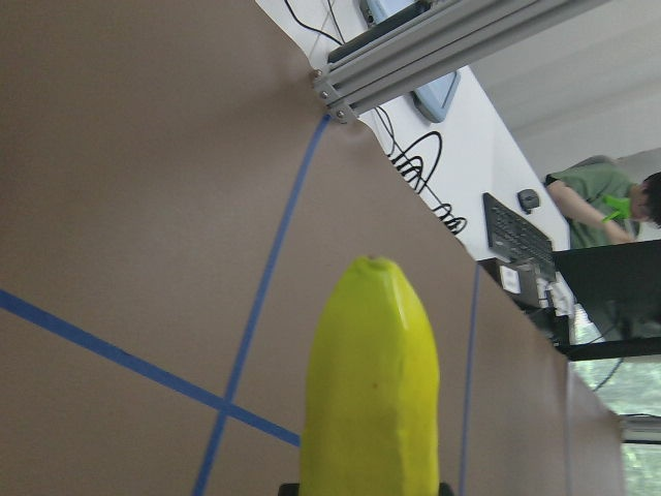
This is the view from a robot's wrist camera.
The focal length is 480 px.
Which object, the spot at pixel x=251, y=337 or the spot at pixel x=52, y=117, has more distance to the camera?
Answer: spot at pixel x=251, y=337
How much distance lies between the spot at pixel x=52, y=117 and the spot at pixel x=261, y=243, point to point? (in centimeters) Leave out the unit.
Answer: 19.9
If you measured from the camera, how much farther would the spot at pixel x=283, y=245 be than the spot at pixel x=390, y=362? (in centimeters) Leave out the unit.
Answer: 36.3
